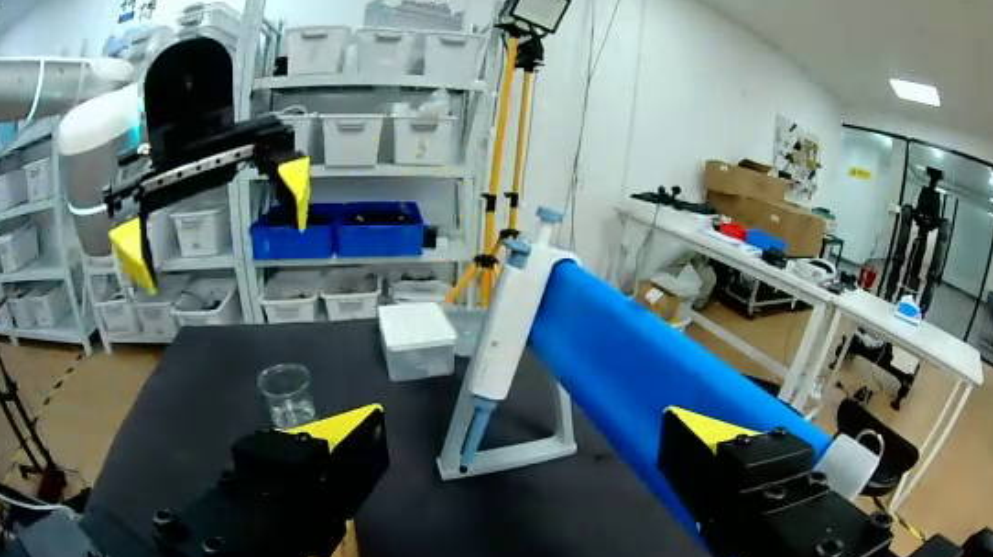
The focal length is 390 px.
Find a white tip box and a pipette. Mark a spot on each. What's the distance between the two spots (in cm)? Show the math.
White tip box: at (418, 339), depth ≈ 53.3 cm
Pipette: at (508, 317), depth ≈ 26.5 cm
Difference across the image ≈ 15.5 cm
Depth difference = 53.3 - 26.5 = 26.8 cm
Distance = √(difference across the image² + depth difference²) = √(15.5² + 26.8²) = 31.0 cm
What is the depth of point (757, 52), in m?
2.86
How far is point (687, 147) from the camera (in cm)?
289.4
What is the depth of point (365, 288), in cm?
201.9
